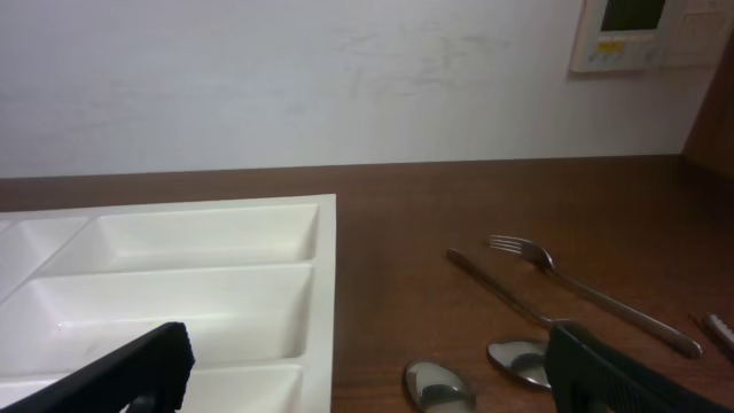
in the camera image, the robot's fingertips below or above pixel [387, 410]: above
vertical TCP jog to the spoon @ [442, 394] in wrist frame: down 161 mm
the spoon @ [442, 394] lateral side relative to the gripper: right
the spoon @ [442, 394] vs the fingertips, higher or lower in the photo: lower
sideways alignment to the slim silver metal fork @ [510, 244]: right 161 mm
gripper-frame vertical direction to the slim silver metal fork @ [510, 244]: down
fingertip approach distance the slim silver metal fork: 286 mm
